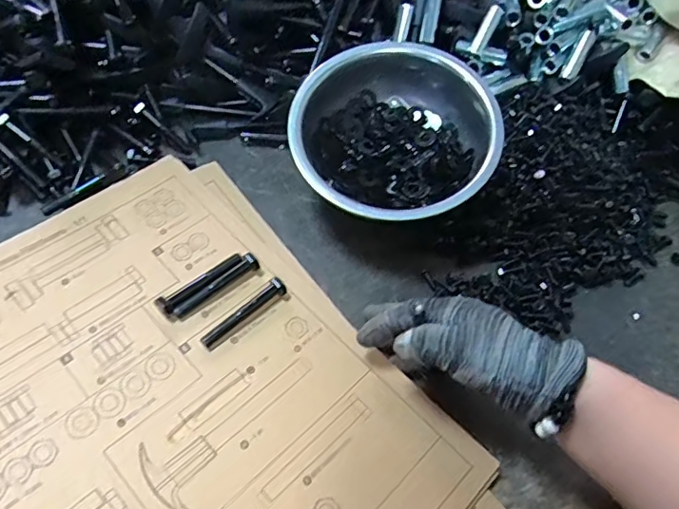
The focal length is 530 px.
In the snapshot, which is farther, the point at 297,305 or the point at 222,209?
the point at 222,209

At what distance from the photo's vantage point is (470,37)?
52.7 cm

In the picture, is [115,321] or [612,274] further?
[612,274]

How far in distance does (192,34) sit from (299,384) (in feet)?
1.10

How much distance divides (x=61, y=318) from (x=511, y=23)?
47.8 centimetres

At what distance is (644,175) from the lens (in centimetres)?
52.6

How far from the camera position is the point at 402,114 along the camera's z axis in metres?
0.51

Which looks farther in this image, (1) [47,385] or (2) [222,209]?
(2) [222,209]

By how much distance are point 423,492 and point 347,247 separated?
0.691 ft

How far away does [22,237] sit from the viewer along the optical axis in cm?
43.1

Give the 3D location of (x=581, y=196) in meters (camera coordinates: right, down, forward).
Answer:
(0.215, -0.052, 0.472)

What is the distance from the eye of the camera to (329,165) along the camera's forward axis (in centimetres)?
47.7

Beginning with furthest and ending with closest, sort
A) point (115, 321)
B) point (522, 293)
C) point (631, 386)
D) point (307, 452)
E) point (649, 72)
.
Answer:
point (649, 72)
point (522, 293)
point (115, 321)
point (307, 452)
point (631, 386)

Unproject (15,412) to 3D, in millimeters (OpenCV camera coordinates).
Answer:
(-214, 105, 352)

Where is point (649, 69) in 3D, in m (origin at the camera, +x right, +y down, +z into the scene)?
(0.297, -0.178, 0.511)

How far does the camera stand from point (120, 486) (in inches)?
13.16

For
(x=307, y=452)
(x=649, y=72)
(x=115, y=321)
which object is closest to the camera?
(x=307, y=452)

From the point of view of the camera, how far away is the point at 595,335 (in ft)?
1.44

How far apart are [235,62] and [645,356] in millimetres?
463

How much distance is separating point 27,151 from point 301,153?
243 millimetres

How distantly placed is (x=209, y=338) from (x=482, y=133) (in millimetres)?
296

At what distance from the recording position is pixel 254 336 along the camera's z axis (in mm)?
403

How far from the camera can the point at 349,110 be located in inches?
20.10
